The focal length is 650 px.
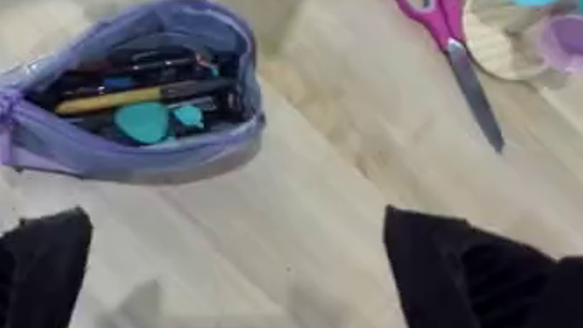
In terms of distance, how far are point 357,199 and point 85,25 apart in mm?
277

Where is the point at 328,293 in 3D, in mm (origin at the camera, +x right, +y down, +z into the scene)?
(31, 111, 557)

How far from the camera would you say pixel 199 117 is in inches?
20.58

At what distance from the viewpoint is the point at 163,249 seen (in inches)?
20.71

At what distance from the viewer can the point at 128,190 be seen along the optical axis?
1.725ft

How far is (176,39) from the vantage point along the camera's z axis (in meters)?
0.51

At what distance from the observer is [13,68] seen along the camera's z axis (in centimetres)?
51.5

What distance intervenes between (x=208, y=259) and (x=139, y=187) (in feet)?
0.27

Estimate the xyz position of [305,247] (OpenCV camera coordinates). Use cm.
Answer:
(1.1, 7.2, 55.8)

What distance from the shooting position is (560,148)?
64.0 cm

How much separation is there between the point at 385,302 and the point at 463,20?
0.27 m

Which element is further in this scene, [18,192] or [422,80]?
[422,80]

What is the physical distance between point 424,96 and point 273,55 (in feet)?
0.48

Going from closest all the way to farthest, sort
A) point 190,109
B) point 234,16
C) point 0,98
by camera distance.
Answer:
point 0,98 < point 234,16 < point 190,109

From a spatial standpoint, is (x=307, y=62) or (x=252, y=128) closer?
(x=252, y=128)

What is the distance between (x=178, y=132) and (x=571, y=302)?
1.367ft

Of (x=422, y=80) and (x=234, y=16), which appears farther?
(x=422, y=80)

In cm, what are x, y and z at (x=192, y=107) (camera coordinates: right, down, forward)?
(-8.1, -4.6, 52.3)

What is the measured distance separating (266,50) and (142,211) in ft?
0.59

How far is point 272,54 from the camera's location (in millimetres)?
577

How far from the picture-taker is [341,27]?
599mm

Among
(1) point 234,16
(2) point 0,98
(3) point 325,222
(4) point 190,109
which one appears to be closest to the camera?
(2) point 0,98

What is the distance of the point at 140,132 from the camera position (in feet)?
1.63
